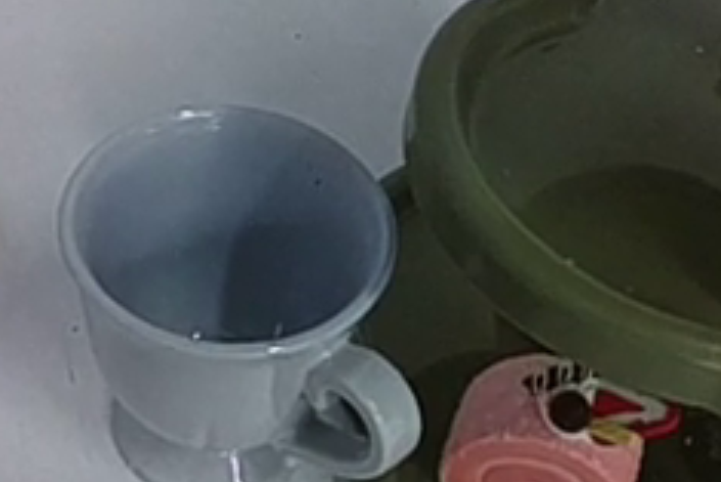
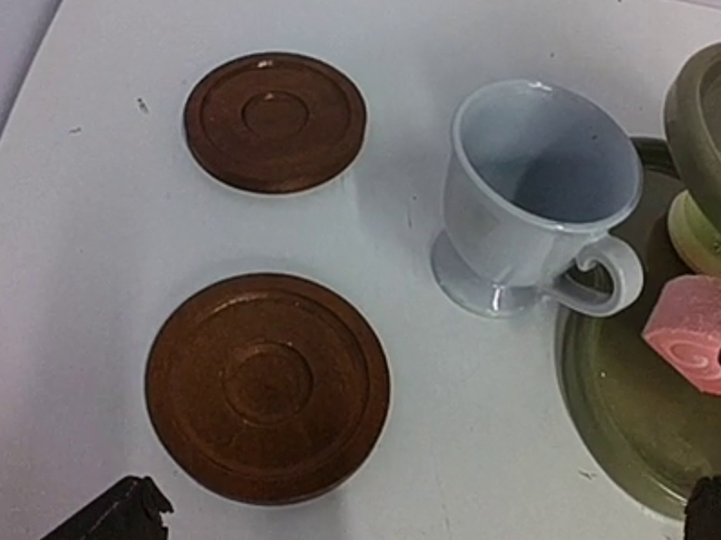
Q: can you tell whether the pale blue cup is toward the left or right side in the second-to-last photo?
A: left
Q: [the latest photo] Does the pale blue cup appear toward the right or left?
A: right
